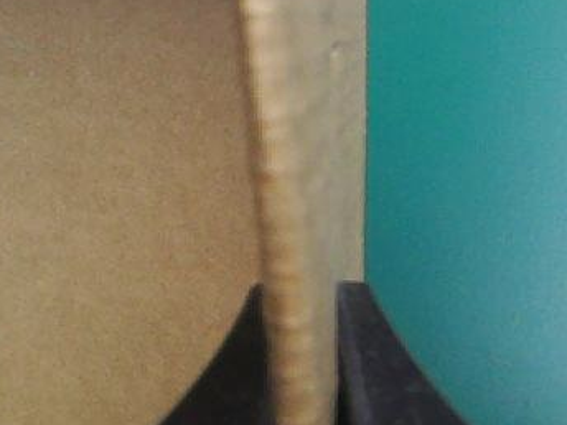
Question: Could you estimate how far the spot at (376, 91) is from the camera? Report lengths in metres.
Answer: about 0.463 metres

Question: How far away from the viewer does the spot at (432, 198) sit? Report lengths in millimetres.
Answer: about 427 millimetres

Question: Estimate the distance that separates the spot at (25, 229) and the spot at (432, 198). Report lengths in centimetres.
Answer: about 26.5 centimetres

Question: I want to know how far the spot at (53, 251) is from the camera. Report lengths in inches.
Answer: about 8.0 inches

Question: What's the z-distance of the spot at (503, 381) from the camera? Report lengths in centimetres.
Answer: about 38.1 centimetres

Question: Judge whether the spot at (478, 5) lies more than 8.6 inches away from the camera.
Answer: yes

